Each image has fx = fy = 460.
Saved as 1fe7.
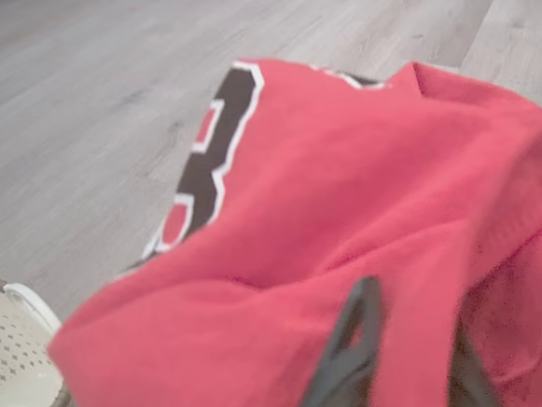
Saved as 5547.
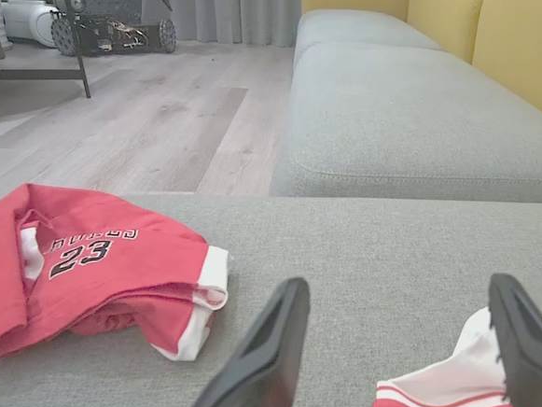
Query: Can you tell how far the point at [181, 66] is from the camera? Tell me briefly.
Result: Somewhere near 296.5 cm.
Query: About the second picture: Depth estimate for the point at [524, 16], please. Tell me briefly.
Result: About 113.1 cm from the camera.
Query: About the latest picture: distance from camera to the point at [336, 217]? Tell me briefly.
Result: Depth: 44.1 cm.
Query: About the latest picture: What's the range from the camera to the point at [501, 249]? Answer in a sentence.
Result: The point at [501, 249] sits about 35.9 cm away.
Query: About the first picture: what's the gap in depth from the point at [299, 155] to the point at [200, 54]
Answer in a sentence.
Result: Depth difference is 118.1 cm.
